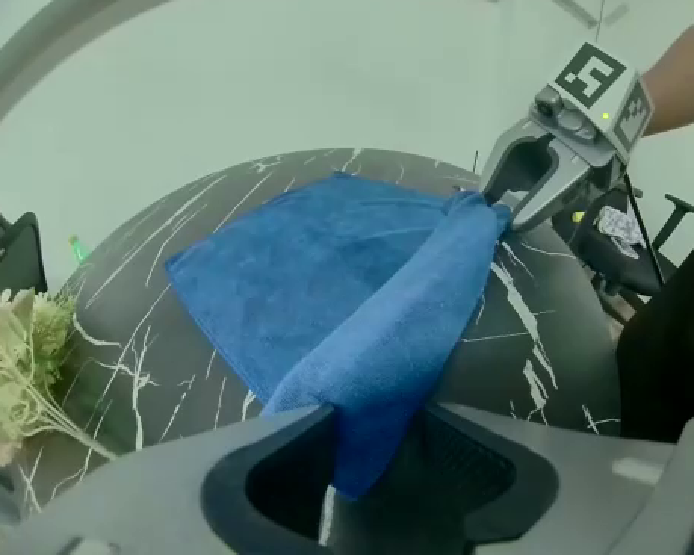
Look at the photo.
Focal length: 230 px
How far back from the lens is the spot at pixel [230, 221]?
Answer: 30.0 cm
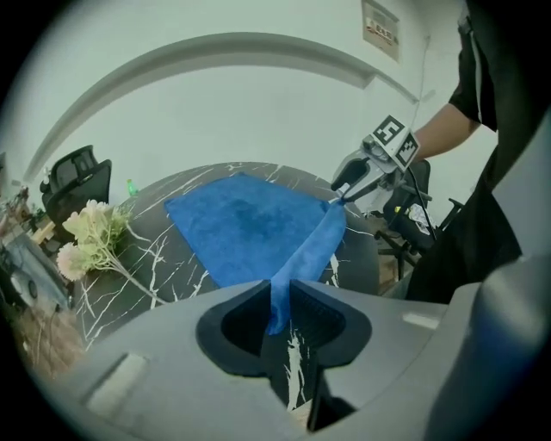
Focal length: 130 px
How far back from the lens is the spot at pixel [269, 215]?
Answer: 27.7 cm
